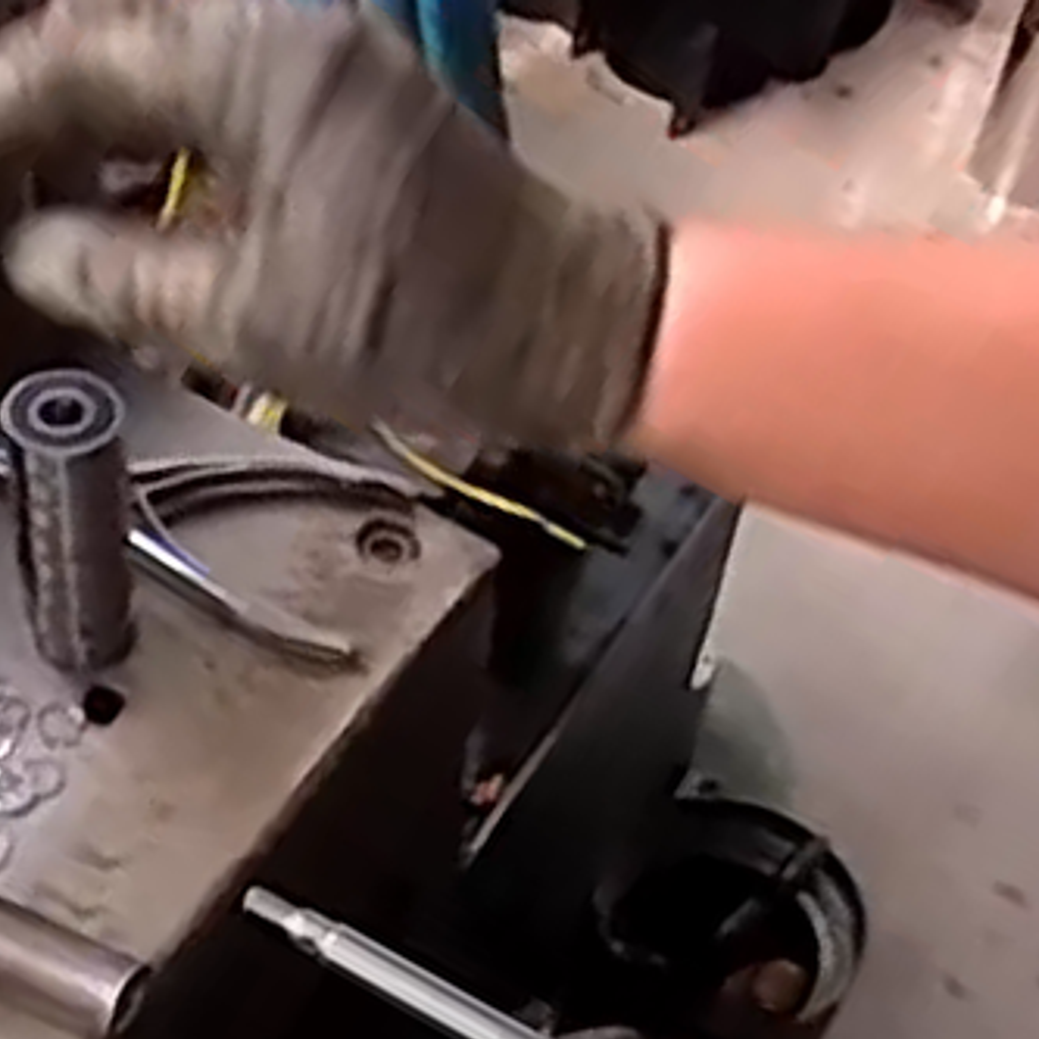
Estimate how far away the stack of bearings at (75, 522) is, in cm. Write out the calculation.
Edge pixels: (57, 368), (77, 678)
Physical size ≈ 8.4 cm
Apparent size = √((77 - 57)² + (678 - 368)²) = 311 px
Focal length ≈ 2010 px
Depth = focal length × physical size / apparent size = 2010 × 8.4 / 311 = 54.3 cm
